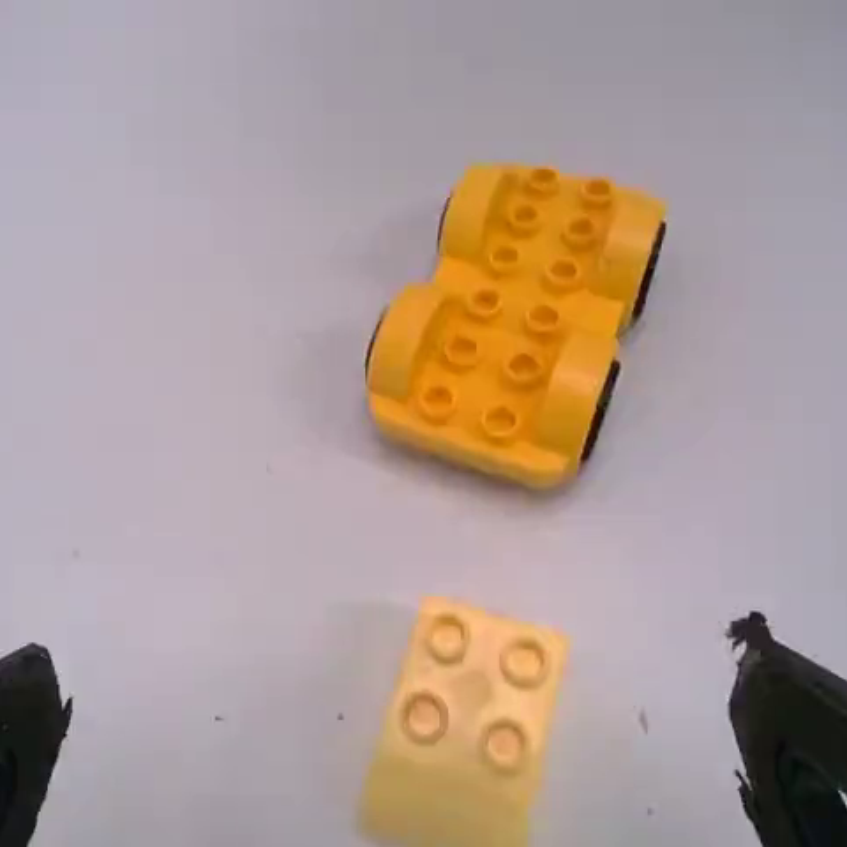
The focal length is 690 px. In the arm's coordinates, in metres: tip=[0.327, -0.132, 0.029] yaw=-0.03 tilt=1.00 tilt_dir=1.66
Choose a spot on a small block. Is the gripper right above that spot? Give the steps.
Small block: pixel (472, 727)
Going straight down, the gripper lands at: (435, 721)
Offset right in the picture ≈ 0.006 m
Offset up in the picture ≈ -0.001 m
Picture right, in the arm's axes = (cos(yaw), sin(yaw)) = (cos(-0.03), sin(-0.03)) = (1.000, -0.030)
Picture up, in the arm's axes = (-sin(yaw), cos(yaw)) = (0.030, 1.000)
Move = offset right × picture right + offset up × picture up = 0.006 × (1.000, -0.030) + (-0.001) × (0.030, 1.000) = (0.006, -0.001) m
Goal = tip + move = (0.327, -0.132) + (0.006, -0.001) = (0.333, -0.133) m
Distance to move = √(0.006² + (-0.001)²) = 0.006 m
Lined up (within 0.02 m)? 0.006 < 0.02, so yes
